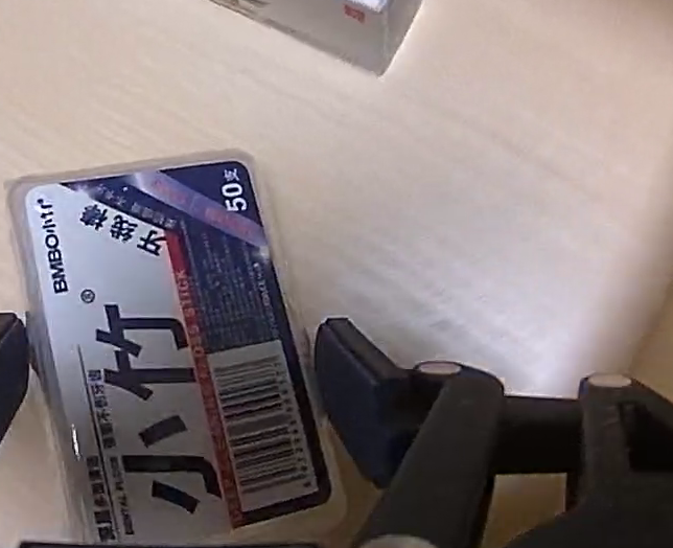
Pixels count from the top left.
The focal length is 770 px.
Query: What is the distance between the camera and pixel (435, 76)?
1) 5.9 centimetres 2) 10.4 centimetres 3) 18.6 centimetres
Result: 3)
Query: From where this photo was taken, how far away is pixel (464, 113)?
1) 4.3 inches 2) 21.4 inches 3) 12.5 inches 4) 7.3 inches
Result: 4)
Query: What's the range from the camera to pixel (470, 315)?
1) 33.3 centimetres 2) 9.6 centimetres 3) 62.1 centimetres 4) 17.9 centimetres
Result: 4)
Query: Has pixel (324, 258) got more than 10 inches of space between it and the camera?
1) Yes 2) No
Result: 2)
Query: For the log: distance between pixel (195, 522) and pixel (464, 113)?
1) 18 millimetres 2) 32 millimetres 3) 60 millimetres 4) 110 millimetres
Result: 4)
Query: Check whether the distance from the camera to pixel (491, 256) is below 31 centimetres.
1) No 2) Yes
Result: 2)
